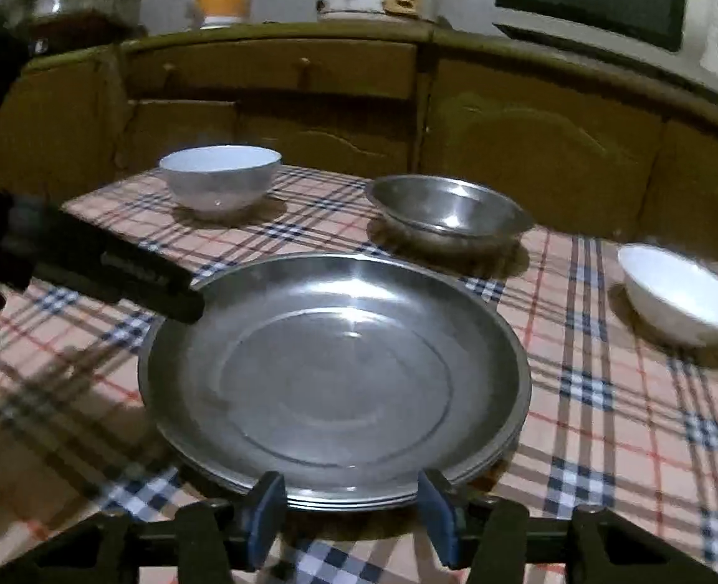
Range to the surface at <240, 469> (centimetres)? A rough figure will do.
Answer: About 18 cm.
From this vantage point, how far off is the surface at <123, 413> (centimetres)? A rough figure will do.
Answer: About 23 cm.
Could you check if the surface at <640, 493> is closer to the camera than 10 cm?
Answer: No.
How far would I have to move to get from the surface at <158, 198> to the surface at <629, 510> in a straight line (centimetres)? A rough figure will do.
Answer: About 57 cm.
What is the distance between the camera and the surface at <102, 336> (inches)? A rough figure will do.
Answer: About 11 in.
